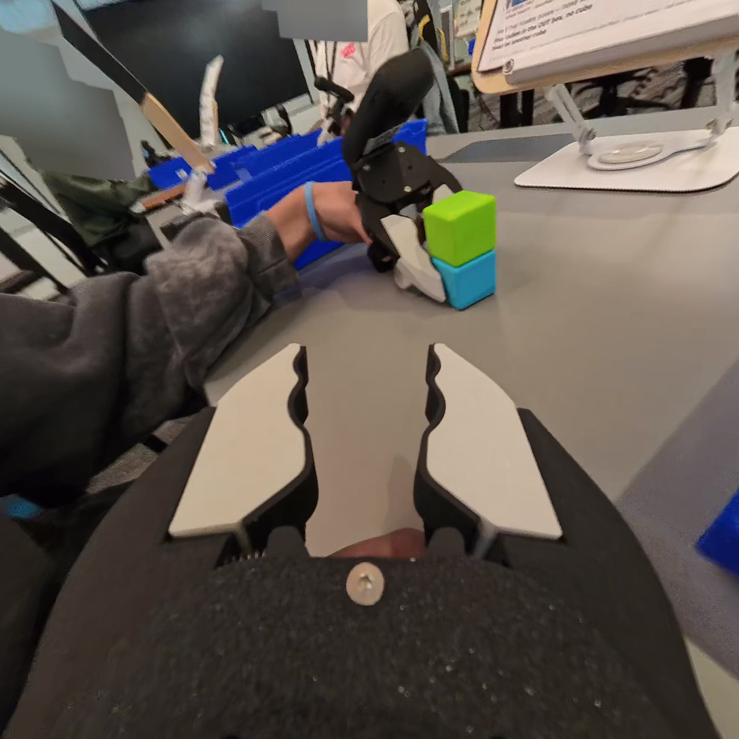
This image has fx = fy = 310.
Question: Taking depth into account, what's the distance between the surface at x=233, y=458 and the blue cube at x=468, y=280 in centimetres? Format: JSON
Answer: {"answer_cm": 24.4}

Question: Taking depth into account, what's the distance between the surface at x=445, y=86 and the green cube at x=460, y=226 in centimetres? Format: JSON
Answer: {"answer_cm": 137.3}

Question: Taking depth into account, what's the distance between the surface at x=351, y=161 and the surface at x=693, y=192 in centimetres? Format: JSON
Answer: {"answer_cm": 33.6}

Question: Taking depth into account, what's the distance between the surface at x=602, y=286 and the surface at x=489, y=512 in centimetres? Format: JSON
Answer: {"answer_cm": 26.8}

